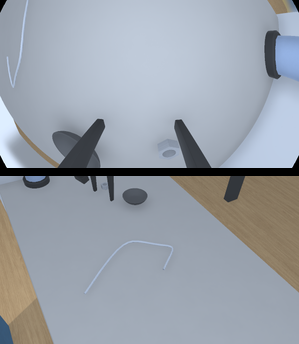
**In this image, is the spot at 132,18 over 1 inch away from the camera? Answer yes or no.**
Yes

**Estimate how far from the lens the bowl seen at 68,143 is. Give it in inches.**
4.4 inches

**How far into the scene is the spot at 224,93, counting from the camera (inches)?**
3.9 inches

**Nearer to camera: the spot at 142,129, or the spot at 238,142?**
The spot at 142,129

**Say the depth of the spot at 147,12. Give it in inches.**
3.1 inches

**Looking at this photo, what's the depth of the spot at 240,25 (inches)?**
3.1 inches

